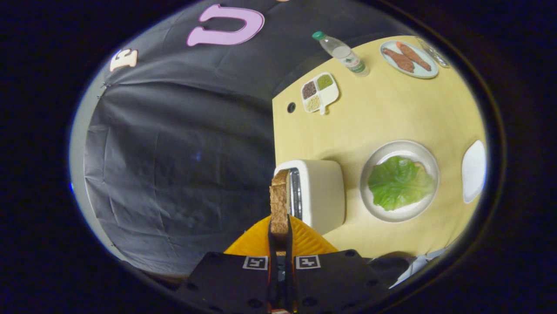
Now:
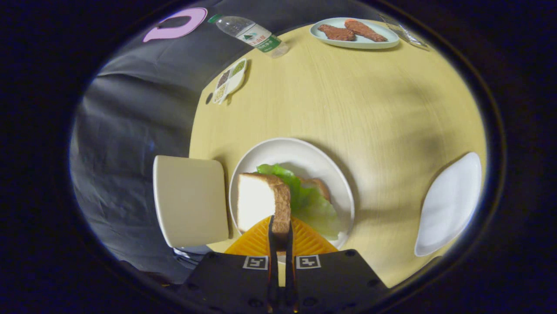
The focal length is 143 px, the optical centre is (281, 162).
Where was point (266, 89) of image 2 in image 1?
[367, 104]
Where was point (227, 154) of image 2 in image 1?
[340, 154]
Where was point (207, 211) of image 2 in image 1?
[336, 202]
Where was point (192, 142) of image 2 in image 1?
[277, 148]
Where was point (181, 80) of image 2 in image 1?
[247, 90]
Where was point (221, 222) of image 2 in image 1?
[342, 210]
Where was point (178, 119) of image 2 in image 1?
[252, 128]
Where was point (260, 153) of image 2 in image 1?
[382, 151]
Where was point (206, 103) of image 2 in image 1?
[289, 111]
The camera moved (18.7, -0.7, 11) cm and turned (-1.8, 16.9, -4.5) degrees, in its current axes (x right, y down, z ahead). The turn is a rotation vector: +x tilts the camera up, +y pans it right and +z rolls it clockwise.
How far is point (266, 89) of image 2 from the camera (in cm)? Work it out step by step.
In image 1: (367, 104)
Lens distortion: too large to triangulate
Depth: about 26.8 cm
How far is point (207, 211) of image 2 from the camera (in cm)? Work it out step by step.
In image 1: (336, 202)
Lens distortion: too large to triangulate
Depth: about 26.1 cm
